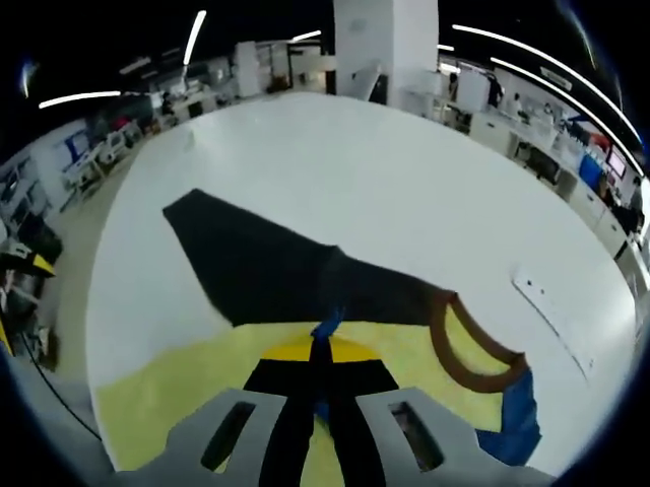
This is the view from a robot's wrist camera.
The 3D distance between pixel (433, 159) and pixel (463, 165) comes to 88 mm.
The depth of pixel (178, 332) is 181 mm.
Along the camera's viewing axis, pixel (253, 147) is 509 mm out.
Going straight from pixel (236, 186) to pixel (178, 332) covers 278 mm.
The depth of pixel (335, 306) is 202 mm.
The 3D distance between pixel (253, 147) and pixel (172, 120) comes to 5432 mm.
